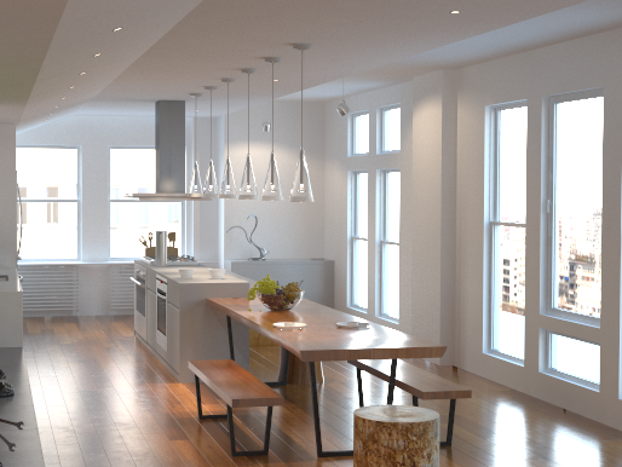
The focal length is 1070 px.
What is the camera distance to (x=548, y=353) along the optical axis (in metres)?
8.47

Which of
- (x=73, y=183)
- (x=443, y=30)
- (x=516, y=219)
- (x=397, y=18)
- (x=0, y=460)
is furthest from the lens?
(x=73, y=183)

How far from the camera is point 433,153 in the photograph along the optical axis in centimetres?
1007

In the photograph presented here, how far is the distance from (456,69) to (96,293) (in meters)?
5.84

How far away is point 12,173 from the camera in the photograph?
417 inches

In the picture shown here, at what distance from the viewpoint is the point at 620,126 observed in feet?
24.3

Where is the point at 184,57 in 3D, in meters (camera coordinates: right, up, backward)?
(-0.87, 1.22, -7.36)

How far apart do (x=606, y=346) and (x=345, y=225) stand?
5650 mm

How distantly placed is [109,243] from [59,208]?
0.77 m

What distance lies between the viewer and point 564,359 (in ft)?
27.2

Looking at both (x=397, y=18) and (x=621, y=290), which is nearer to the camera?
(x=397, y=18)

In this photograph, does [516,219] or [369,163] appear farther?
[369,163]

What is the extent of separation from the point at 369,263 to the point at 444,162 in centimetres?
248

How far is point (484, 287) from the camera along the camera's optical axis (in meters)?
9.40

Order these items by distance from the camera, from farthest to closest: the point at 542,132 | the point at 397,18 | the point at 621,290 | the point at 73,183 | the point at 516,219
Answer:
the point at 73,183 → the point at 516,219 → the point at 542,132 → the point at 621,290 → the point at 397,18

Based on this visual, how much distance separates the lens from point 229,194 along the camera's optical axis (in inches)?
346

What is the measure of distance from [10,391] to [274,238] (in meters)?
7.38

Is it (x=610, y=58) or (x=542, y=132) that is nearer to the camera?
(x=610, y=58)

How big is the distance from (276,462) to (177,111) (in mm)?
5439

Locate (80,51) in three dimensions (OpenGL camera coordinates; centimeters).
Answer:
(-120, 95, -552)

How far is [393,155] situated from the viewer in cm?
1139

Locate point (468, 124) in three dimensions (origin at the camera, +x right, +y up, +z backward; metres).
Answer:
(1.39, 0.97, -9.65)

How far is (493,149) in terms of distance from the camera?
369 inches
